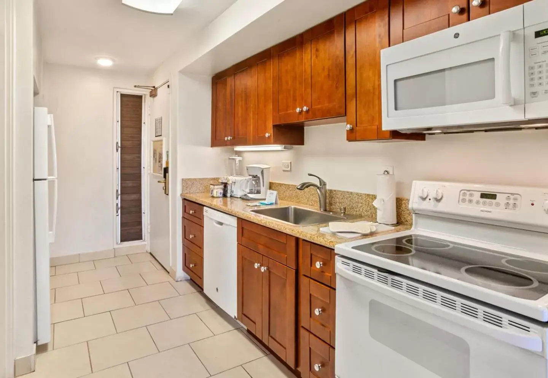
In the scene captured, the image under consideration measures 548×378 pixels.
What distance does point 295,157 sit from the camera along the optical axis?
9.30 ft

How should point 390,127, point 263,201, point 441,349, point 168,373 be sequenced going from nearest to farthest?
1. point 441,349
2. point 390,127
3. point 168,373
4. point 263,201

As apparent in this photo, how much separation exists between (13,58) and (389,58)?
2000 mm

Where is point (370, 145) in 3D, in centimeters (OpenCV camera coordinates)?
(61, -27, 217)

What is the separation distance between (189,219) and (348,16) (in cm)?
222

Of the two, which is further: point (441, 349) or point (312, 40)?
point (312, 40)

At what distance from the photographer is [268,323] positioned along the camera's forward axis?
206 cm

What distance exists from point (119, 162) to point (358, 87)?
3455 mm

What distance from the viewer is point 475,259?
1.30 m

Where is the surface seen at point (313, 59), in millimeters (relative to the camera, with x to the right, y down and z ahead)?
(241, -798, 2129)

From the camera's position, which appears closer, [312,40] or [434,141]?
[434,141]

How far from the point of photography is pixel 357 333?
140 centimetres

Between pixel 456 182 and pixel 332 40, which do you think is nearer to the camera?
pixel 456 182

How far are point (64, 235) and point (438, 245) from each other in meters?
4.09

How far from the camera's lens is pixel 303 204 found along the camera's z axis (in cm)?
273

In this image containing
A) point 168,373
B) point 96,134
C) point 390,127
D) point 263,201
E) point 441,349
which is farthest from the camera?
point 96,134

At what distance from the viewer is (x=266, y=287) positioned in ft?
6.72

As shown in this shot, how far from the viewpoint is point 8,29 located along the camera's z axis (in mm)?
1861

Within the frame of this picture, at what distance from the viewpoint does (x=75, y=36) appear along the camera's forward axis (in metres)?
3.01

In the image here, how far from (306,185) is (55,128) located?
319 centimetres

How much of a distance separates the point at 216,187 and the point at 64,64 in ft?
7.87

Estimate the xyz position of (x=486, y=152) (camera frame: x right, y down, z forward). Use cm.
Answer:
(98, -17, 159)

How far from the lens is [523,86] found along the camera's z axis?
3.65 ft
